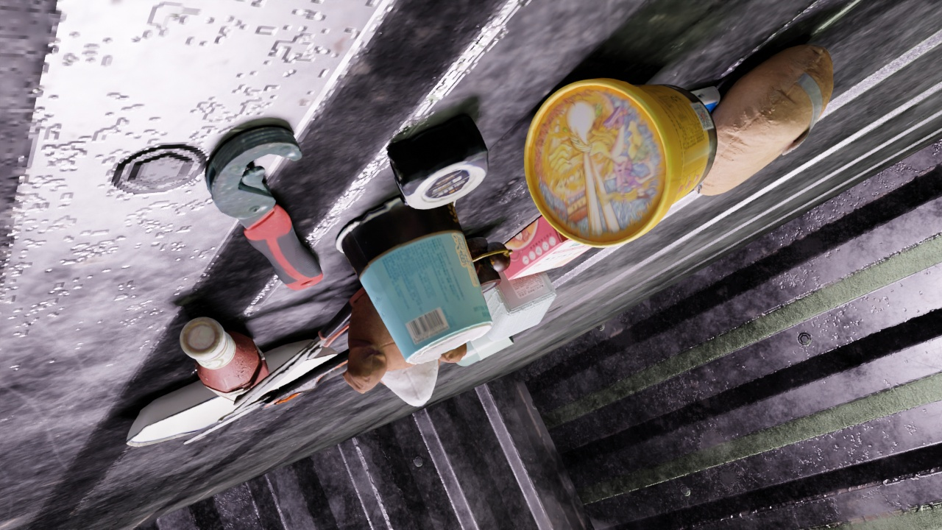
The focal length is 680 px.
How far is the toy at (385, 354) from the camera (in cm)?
70.0
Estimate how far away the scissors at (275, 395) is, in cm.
79.4
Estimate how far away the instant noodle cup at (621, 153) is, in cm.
51.2
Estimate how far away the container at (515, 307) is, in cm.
93.9
